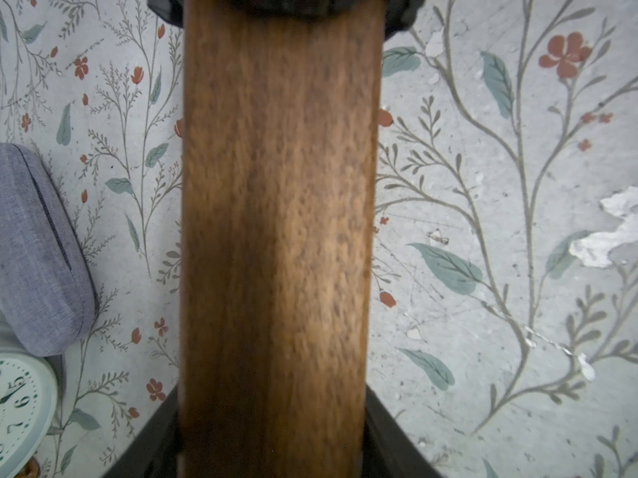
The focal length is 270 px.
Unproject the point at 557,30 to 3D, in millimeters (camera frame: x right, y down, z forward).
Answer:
(86, -72, 114)

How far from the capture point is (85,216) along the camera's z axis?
176 mm

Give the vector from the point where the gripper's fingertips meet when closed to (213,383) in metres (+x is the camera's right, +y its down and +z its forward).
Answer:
(-0.008, -0.019, -0.038)

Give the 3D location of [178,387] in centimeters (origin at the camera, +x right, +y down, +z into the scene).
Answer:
(-3.3, 3.2, 5.8)

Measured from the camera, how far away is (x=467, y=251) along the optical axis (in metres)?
0.13

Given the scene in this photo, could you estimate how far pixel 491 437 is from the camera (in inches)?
5.14

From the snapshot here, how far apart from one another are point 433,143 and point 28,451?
319 millimetres

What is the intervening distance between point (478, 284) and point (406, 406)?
0.06 m

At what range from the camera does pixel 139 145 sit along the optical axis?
0.529ft

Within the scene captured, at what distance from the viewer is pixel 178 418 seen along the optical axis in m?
0.06

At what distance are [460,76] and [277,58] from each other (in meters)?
0.10

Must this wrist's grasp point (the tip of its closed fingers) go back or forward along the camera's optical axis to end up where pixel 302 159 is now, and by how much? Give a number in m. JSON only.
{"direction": "back", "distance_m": 0.035}

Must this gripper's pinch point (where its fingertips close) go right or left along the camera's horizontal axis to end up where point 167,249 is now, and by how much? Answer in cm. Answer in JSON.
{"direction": "left", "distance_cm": 8.4}

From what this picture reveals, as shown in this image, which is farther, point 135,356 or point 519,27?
point 135,356

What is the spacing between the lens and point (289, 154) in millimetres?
59

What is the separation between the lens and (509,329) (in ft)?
0.41

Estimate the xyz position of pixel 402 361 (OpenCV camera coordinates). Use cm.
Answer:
(3.8, 5.5, 13.6)

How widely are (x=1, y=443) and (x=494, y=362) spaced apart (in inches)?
11.88

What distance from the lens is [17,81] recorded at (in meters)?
0.18

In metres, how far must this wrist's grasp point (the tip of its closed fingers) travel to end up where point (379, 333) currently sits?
0.06

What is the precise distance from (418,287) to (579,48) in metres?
0.10

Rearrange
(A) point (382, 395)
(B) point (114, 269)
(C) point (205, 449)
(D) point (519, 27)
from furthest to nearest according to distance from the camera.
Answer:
(B) point (114, 269), (A) point (382, 395), (D) point (519, 27), (C) point (205, 449)

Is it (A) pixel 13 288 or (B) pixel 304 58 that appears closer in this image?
(B) pixel 304 58

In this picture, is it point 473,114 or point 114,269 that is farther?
point 114,269

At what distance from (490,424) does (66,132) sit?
0.31 meters

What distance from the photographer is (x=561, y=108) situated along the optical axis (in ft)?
0.38

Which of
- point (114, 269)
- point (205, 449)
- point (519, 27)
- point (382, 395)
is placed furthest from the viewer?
point (114, 269)
